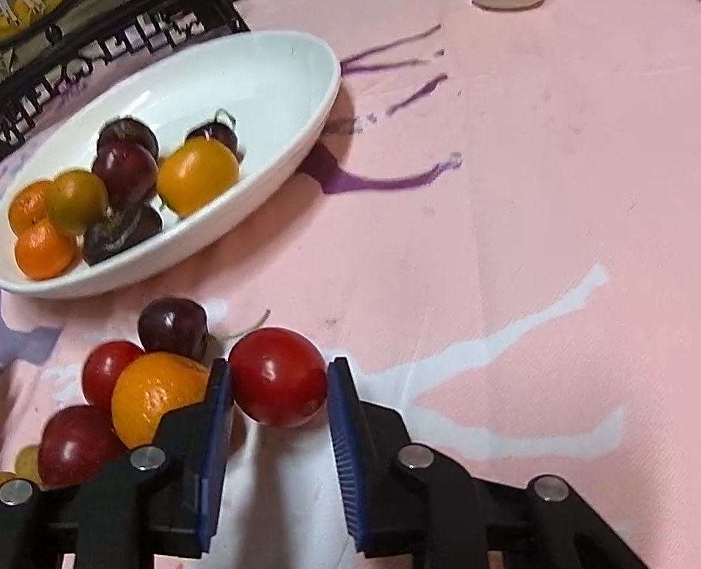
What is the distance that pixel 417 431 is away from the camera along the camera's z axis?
13.0 centimetres

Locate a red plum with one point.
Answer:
(78, 444)

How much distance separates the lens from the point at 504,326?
0.467 ft

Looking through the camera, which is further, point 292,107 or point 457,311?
point 292,107

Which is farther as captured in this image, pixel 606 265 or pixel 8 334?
pixel 8 334

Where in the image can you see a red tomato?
(277,376)

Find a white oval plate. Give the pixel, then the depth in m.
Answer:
(290, 88), 0.268 m

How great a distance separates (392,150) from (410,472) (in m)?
0.17

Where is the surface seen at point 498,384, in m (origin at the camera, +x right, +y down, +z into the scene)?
(0.046, 0.031, 0.132)

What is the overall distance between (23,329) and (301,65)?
0.24 m

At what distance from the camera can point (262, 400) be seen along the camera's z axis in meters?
0.12

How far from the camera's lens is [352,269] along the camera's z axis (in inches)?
6.99

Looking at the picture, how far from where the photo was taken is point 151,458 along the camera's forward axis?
0.240 ft

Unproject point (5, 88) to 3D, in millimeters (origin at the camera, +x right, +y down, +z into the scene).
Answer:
(-389, -225, 368)

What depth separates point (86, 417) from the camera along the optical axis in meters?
0.13

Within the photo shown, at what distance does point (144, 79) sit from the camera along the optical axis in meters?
0.32

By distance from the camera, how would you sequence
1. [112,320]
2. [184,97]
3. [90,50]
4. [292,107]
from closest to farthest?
[112,320] < [292,107] < [184,97] < [90,50]

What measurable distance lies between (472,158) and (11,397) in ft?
0.85

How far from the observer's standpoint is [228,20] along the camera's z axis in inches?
15.23

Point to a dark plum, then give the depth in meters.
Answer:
(173, 328), 0.149 meters

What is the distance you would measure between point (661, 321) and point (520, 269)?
5.5 centimetres
